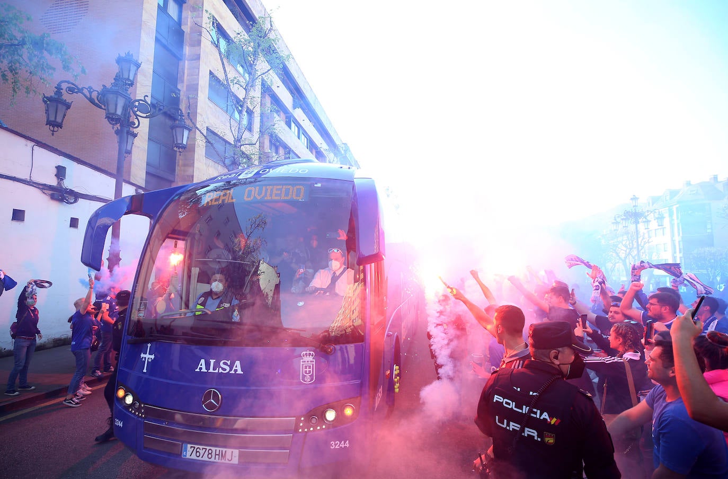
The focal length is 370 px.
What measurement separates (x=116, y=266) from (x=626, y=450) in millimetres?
9224

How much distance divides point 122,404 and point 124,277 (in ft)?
20.9

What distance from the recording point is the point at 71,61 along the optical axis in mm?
9062

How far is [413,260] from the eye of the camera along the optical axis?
8.77m

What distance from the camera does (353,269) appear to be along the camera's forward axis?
11.8ft

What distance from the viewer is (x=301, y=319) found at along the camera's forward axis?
332cm

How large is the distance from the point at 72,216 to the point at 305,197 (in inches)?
401

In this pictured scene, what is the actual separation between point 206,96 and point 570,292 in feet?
59.4

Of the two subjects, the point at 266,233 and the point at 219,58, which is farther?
the point at 219,58

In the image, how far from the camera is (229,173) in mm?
4773

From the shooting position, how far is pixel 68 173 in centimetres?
1027

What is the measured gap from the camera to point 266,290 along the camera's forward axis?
11.5 feet

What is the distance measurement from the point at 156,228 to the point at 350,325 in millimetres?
2406

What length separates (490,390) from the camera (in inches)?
90.7

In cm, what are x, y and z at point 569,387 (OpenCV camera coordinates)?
(113, 81, 203)

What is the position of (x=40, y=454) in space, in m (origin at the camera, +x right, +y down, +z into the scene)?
(-3.81, 2.54, 4.33)

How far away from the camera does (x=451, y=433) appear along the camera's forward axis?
493 centimetres

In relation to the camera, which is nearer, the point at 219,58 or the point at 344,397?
the point at 344,397

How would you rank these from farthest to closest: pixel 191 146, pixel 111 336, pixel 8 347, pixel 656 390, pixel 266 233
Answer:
1. pixel 191 146
2. pixel 8 347
3. pixel 111 336
4. pixel 266 233
5. pixel 656 390

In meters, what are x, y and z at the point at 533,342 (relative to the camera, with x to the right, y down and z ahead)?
(1.00, 0.61, 2.16)

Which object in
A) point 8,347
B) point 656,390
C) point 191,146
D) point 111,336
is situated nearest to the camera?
point 656,390

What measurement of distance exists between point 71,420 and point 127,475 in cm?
232

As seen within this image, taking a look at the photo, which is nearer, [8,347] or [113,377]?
[113,377]
